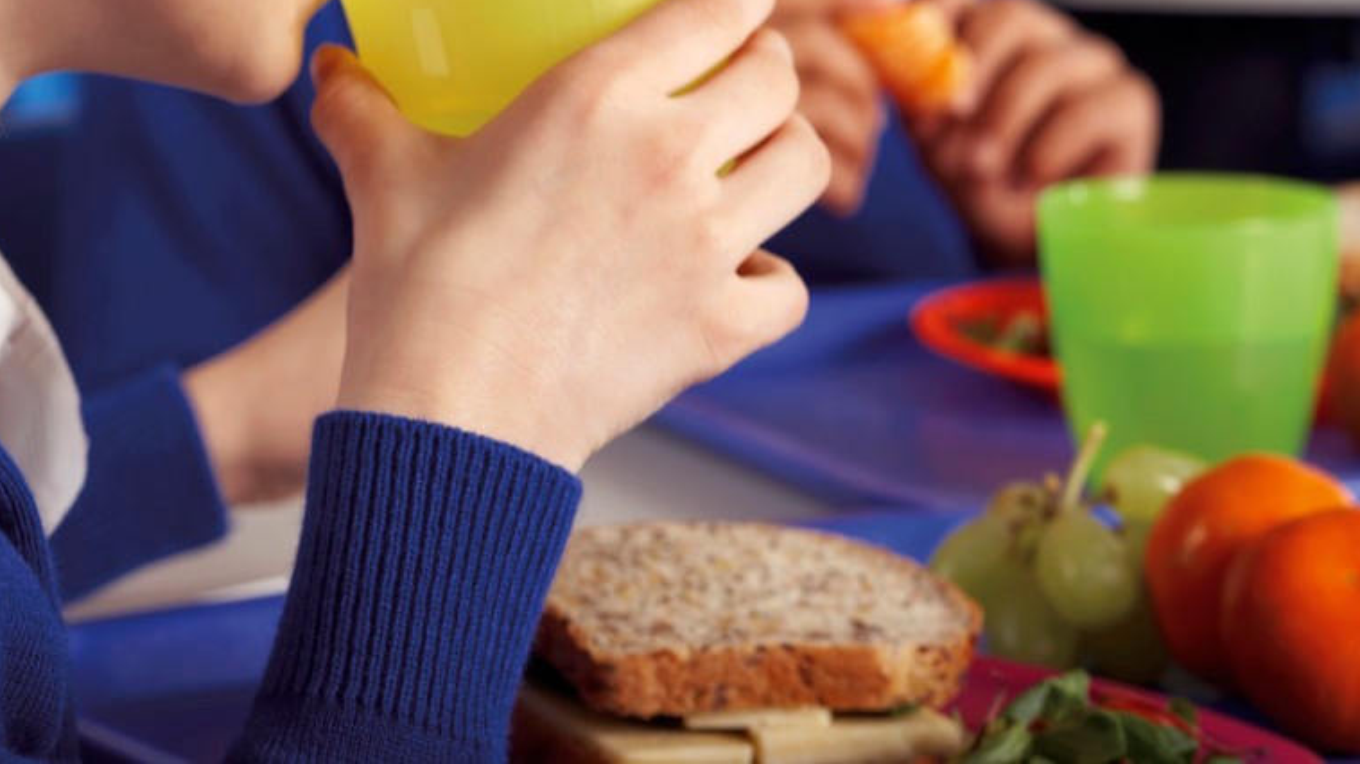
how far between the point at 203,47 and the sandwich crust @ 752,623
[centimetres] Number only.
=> 18.6
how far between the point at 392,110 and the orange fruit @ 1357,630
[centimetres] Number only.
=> 24.9
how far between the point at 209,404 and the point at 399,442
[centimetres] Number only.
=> 23.5
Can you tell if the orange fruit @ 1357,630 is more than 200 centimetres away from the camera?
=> No.
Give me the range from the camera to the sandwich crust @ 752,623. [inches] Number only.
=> 36.0
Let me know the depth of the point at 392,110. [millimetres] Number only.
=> 922
